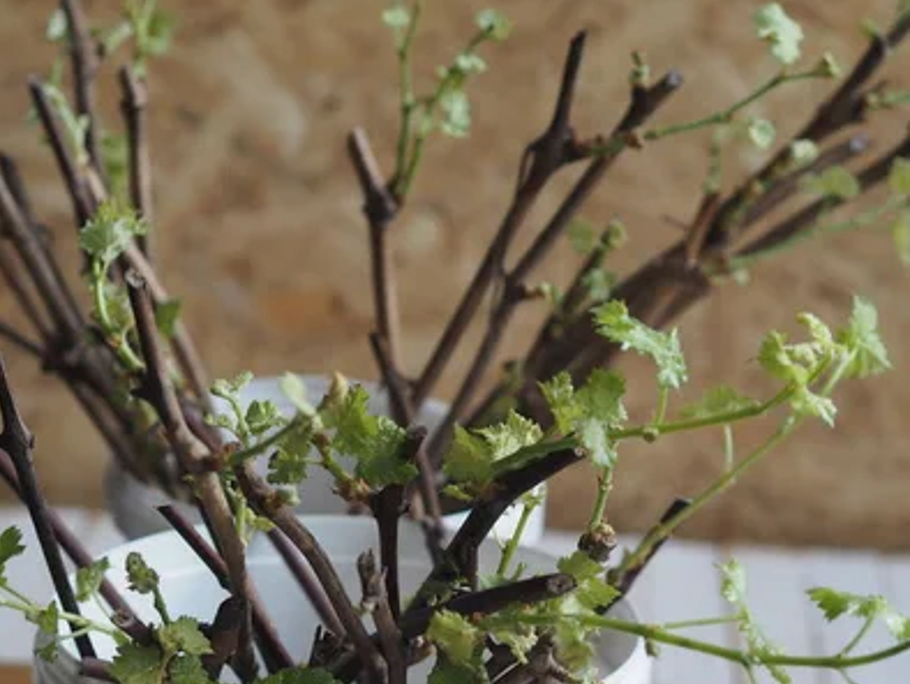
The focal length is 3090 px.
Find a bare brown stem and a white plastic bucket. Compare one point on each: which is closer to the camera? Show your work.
Bare brown stem: pixel (24, 463), depth ≈ 112.0 cm
White plastic bucket: pixel (312, 491), depth ≈ 145.3 cm
Comparison: 112.0 < 145.3
Closer: bare brown stem
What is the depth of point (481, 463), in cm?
107.1
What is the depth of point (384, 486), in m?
1.080
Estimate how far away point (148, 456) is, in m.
1.421
